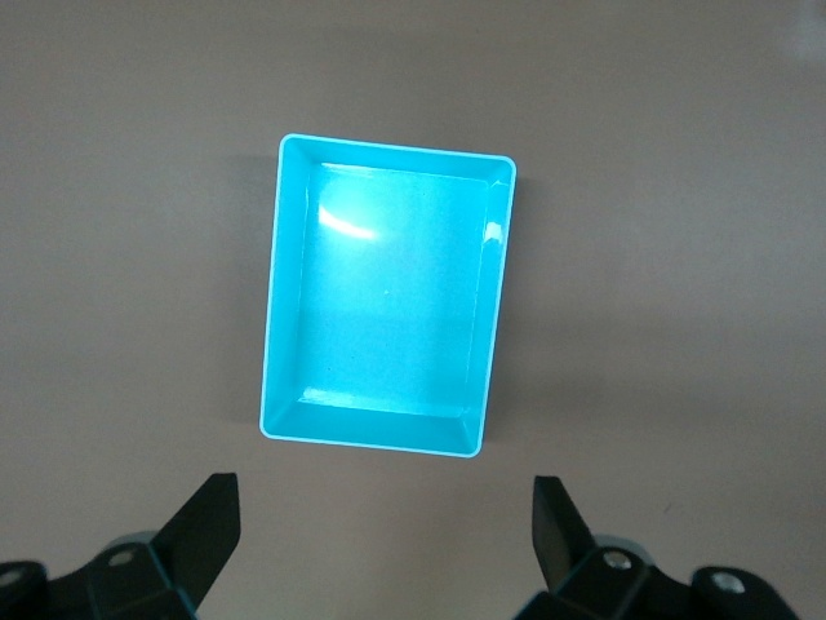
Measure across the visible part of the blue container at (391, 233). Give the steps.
Real size ≈ 32.8 cm
Edges: (369, 446), (399, 146)
Apparent size = √((399 - 369)² + (446 - 146)²) = 301 px
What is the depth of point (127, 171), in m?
0.599
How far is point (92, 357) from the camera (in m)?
0.625
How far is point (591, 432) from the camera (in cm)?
64.7
